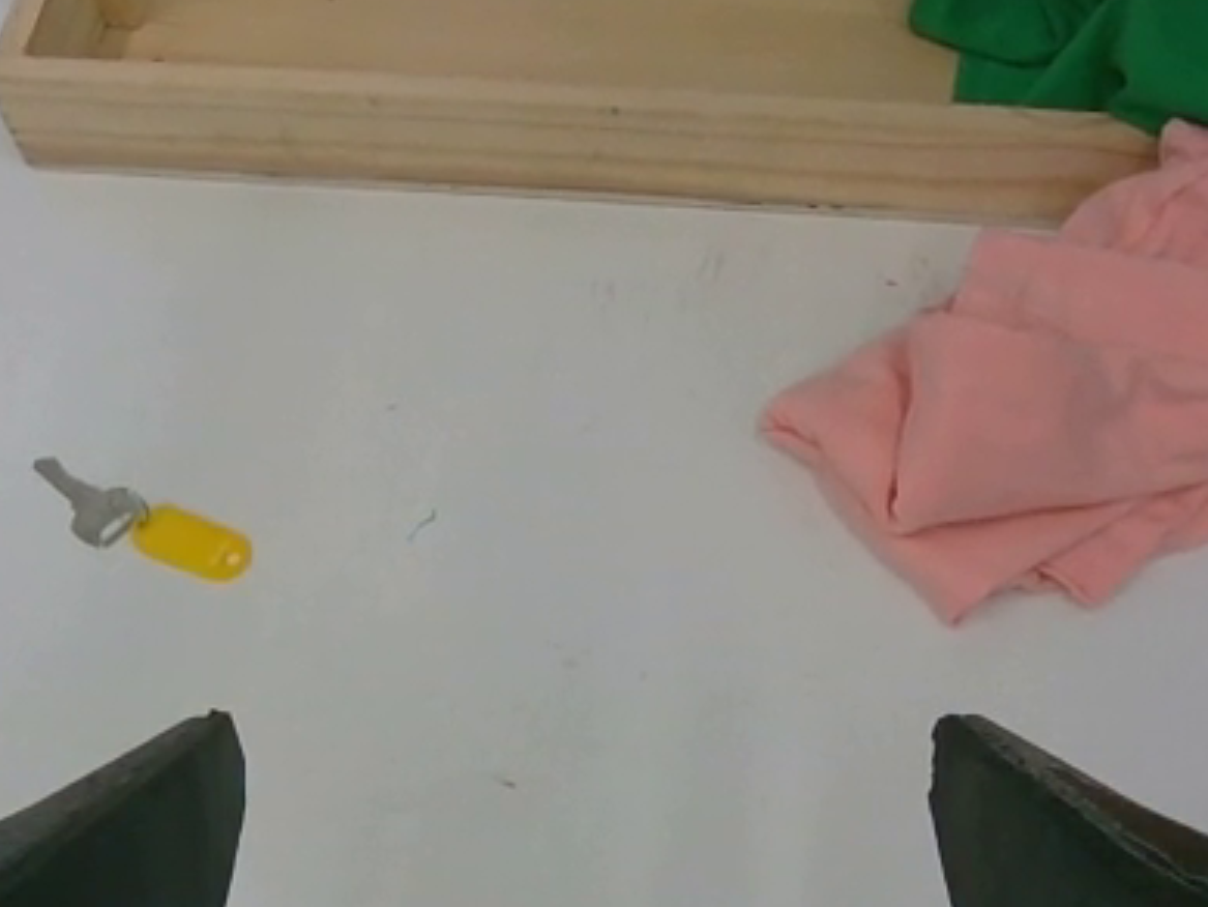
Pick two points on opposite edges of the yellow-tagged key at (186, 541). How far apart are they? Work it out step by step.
True size ≈ 4.6 cm
Opposite edges: (139, 522), (245, 565)
Apparent size = √((245 − 139)² + (565 − 522)²) = 114 px
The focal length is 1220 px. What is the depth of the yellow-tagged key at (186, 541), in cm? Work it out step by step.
Distance from the camera = focal length × true size / apparent size = 1220 × 4.6 / 114 = 49.2 cm
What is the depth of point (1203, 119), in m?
0.478
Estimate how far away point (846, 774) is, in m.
0.425
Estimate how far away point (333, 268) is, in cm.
52.8
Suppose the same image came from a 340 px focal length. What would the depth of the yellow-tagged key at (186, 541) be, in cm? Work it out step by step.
Distance from the camera = focal length × true size / apparent size = 340 × 4.6 / 114 = 13.7 cm
